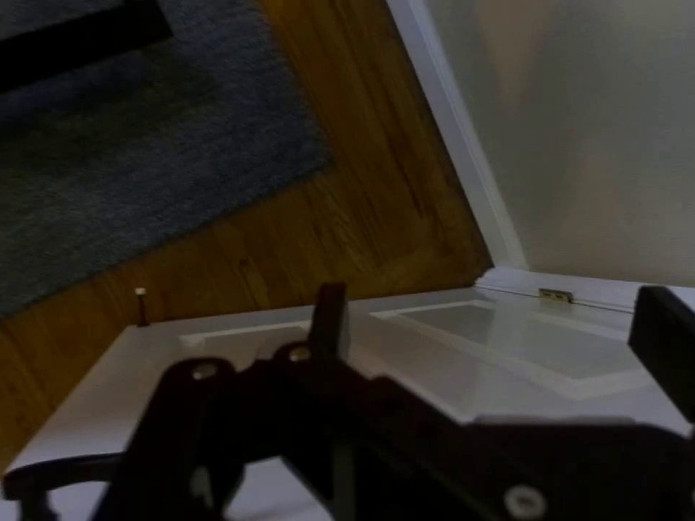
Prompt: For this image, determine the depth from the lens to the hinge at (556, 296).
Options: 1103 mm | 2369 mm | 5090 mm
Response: 1103 mm

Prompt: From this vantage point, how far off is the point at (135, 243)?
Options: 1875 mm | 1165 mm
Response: 1165 mm

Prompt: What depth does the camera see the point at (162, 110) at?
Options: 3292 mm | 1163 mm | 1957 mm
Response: 1163 mm

